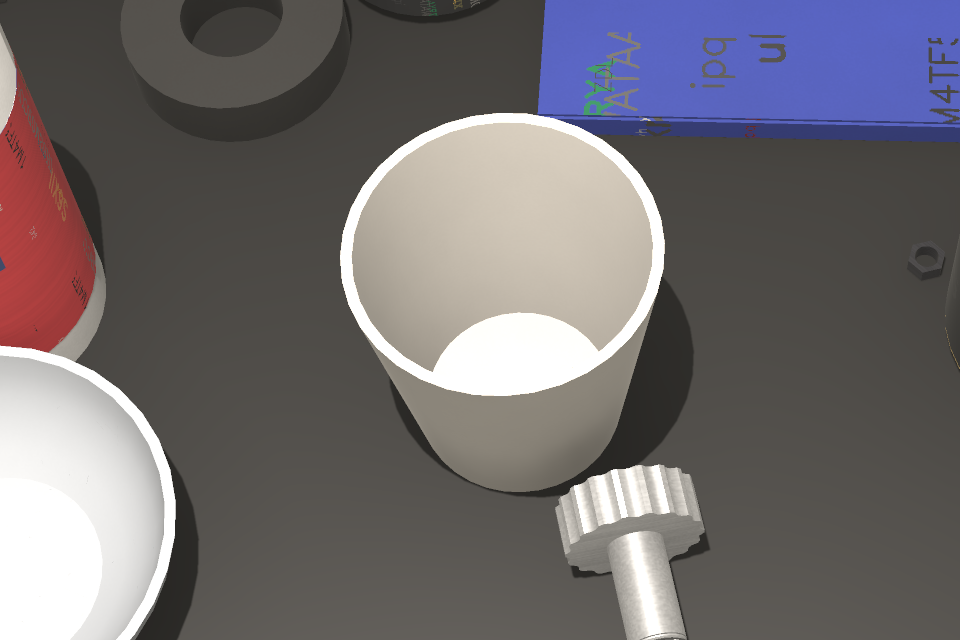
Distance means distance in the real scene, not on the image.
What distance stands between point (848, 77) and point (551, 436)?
0.17 m

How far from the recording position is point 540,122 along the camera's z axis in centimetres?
63.8

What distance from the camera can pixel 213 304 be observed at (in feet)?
2.36

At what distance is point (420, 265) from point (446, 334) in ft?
0.12

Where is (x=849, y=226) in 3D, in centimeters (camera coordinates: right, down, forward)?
(11.0, -2.8, 71.7)

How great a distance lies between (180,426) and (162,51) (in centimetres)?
12.0

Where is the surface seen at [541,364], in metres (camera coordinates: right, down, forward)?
(0.018, 0.013, 0.698)

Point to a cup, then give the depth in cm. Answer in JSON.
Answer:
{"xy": [506, 291], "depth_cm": 69.8}

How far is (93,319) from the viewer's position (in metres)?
0.71

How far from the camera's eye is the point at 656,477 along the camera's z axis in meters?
0.64

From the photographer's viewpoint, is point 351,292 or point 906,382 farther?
point 906,382

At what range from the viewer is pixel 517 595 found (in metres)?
0.67

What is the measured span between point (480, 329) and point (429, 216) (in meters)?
0.06

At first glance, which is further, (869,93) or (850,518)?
(869,93)

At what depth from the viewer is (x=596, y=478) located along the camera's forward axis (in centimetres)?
64.4

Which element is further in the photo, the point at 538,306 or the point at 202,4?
the point at 202,4

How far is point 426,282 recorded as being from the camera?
67.6 cm

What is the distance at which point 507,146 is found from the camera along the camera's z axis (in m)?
0.65
